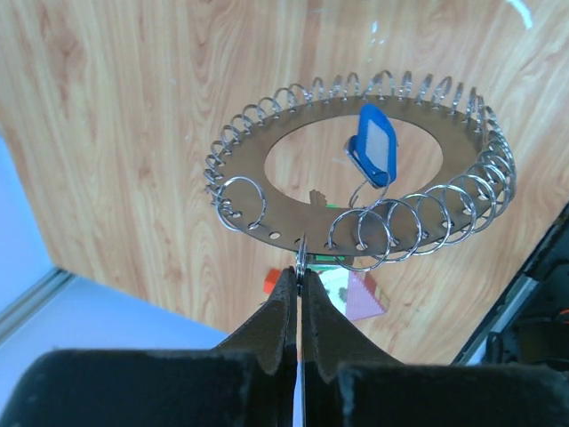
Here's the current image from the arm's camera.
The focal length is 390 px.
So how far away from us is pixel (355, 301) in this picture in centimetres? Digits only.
48.7
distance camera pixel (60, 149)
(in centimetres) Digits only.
55.0
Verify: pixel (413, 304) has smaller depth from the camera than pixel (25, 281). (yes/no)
Yes.
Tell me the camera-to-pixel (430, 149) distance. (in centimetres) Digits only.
36.4
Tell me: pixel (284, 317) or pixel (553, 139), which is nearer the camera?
pixel (284, 317)
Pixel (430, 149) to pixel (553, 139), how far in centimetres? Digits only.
10.2
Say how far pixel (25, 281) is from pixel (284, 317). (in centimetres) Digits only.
80.0
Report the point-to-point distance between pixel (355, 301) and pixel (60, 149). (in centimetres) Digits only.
45.5
